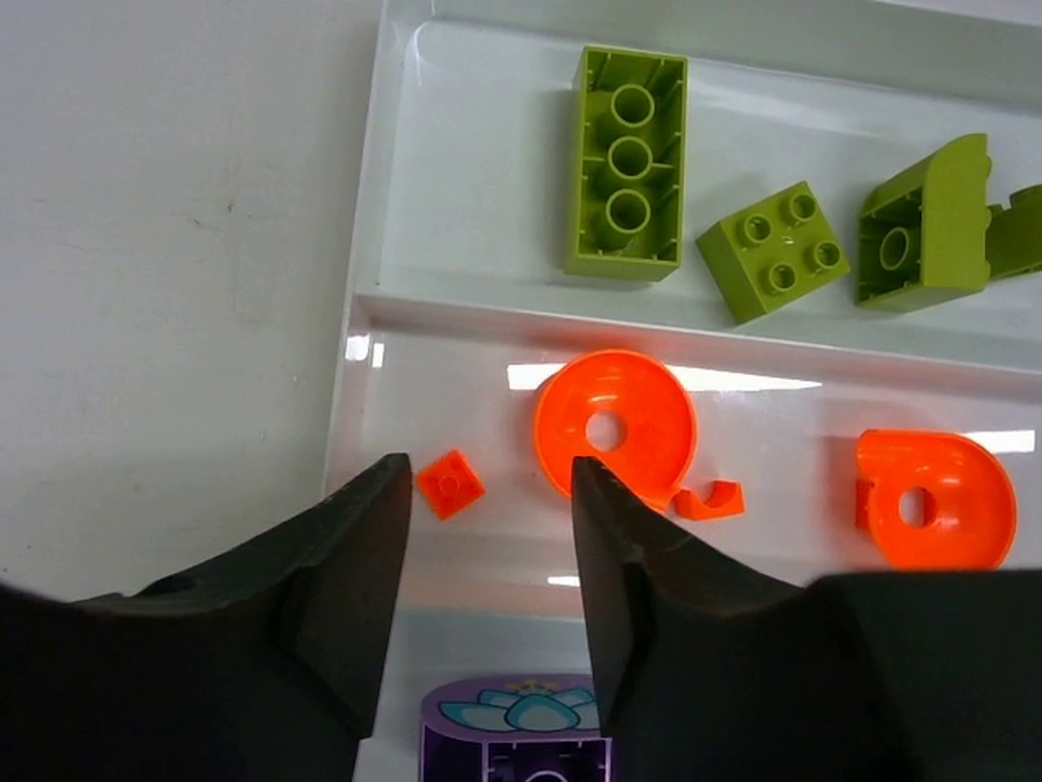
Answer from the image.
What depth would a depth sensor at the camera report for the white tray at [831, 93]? 21.4 cm
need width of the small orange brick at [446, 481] 1.6 cm
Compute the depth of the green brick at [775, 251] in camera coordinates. 19.0 cm
